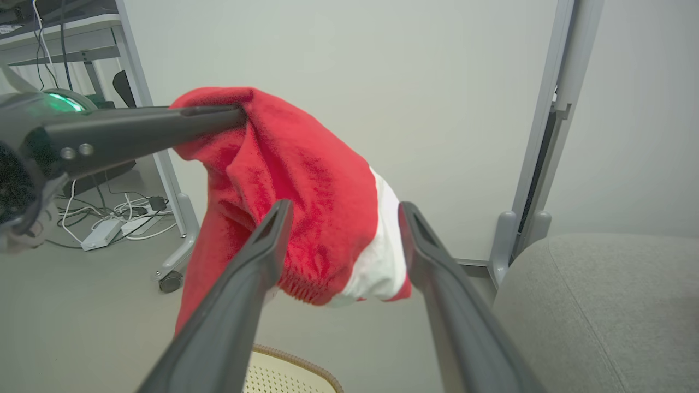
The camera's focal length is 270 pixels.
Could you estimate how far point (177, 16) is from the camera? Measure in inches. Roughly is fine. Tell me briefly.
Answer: From the lens, point (177, 16) is about 24 inches away.
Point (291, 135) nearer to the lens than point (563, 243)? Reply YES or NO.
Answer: YES.
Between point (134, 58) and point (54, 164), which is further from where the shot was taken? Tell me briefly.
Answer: Between point (54, 164) and point (134, 58), the one lying at greater depth is point (134, 58).
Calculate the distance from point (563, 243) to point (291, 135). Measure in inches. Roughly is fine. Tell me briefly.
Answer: A string stretched from point (563, 243) to point (291, 135) would measure 18 inches.
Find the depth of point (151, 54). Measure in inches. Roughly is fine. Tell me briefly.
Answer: The range from the camera to point (151, 54) is 26 inches.
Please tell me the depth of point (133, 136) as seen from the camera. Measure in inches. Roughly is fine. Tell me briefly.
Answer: The distance from the camera to point (133, 136) is 4 inches.
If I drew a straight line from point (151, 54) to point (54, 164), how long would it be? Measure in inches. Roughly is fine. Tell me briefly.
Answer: A string stretched from point (151, 54) to point (54, 164) would measure 30 inches.
